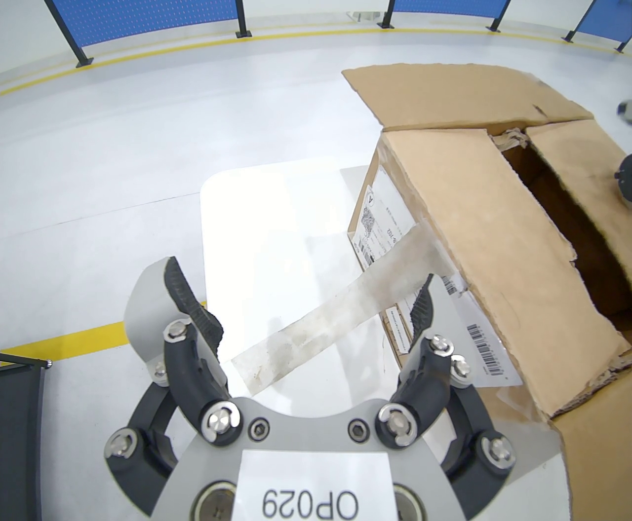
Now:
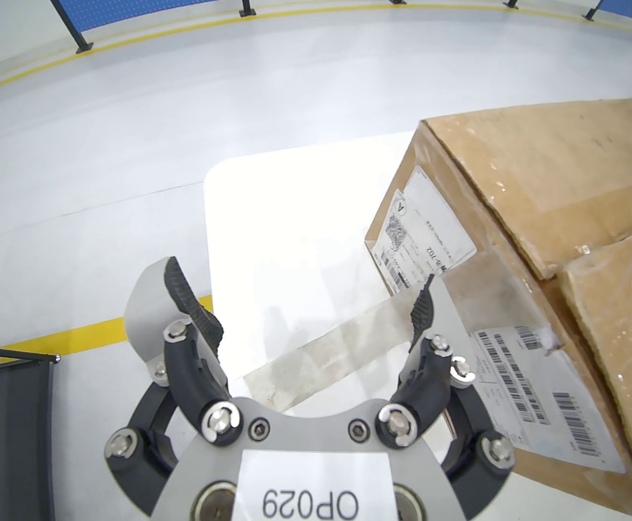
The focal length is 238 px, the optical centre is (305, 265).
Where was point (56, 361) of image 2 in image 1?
[47, 366]
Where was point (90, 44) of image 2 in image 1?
[90, 59]
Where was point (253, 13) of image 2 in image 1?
[248, 34]
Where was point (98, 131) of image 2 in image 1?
[97, 143]
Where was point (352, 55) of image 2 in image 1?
[342, 76]
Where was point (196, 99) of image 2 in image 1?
[193, 114]
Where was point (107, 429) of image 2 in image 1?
[97, 435]
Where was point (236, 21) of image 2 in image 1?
[232, 42]
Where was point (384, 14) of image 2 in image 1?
[373, 38]
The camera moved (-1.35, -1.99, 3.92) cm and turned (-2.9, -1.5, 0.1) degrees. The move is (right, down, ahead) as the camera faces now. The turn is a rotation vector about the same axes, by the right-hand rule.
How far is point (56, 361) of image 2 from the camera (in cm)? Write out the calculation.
In image 1: (47, 366)
Lens distortion: too large to triangulate
Estimated depth ~ 82.4 cm
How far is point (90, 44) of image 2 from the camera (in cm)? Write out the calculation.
In image 1: (90, 59)
Lens distortion: too large to triangulate
Estimated depth ~ 175.1 cm
